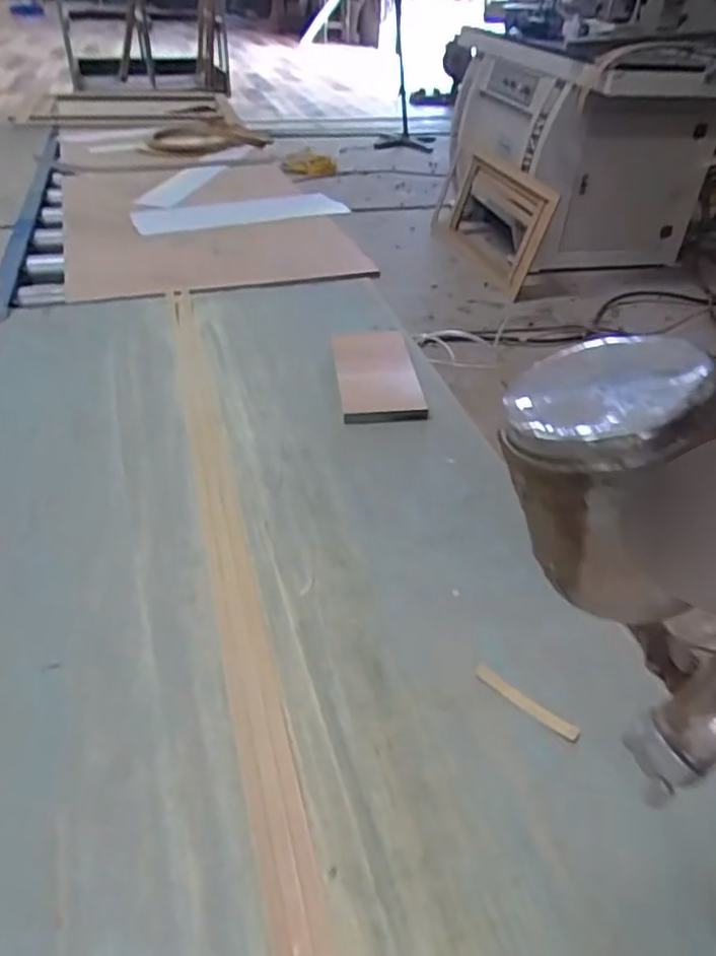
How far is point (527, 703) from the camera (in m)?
0.554
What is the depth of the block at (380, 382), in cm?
96.8
